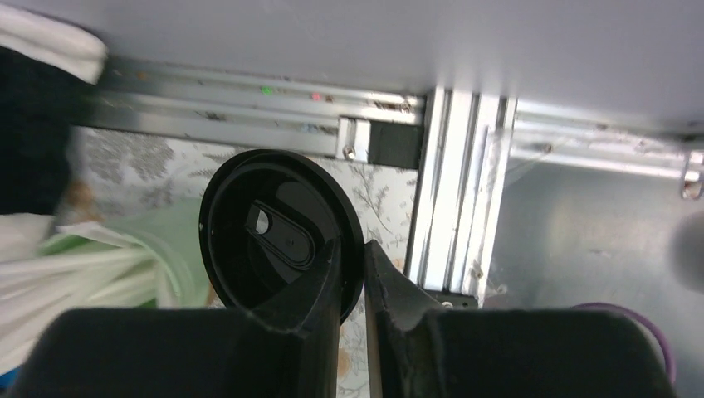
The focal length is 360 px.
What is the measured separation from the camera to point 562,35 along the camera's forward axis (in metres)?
0.22

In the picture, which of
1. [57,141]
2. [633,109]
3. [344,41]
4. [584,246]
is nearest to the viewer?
[344,41]

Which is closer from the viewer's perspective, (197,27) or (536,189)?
(197,27)

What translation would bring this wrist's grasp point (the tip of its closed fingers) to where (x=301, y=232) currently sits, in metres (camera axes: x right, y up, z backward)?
(-0.024, 0.005, -0.015)

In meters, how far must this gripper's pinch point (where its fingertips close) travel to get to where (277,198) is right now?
0.05

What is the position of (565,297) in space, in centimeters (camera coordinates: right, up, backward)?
(23.9, -10.7, -40.4)

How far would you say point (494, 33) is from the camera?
0.23 meters

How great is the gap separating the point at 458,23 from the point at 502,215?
0.765ft

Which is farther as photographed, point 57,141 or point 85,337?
point 57,141

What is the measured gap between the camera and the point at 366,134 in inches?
15.65

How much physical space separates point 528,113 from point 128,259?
398 mm

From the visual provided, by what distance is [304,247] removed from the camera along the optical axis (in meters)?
0.17

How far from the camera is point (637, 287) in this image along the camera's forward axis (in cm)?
40.5

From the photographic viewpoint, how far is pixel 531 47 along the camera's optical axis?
0.801ft

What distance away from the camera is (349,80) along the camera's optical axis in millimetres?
380

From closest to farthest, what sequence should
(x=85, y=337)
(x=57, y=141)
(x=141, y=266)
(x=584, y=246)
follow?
(x=85, y=337), (x=141, y=266), (x=57, y=141), (x=584, y=246)

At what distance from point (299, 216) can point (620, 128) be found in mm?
391

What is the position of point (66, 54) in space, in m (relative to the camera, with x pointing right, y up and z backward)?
(-0.258, 0.133, -0.318)

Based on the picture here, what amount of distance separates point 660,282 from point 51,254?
574 millimetres

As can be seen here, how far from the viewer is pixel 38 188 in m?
0.33

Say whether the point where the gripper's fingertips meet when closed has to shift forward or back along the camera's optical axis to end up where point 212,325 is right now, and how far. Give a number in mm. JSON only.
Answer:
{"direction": "back", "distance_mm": 117}

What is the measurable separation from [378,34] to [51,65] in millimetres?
295

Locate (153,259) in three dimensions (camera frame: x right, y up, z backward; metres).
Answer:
(-0.170, -0.048, -0.300)

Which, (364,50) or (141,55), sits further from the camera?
(141,55)

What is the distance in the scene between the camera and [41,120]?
1.036ft

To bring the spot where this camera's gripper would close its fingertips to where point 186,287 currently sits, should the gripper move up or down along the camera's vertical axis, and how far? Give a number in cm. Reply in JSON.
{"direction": "down", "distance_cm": 4.0}

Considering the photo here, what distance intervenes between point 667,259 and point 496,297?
199mm
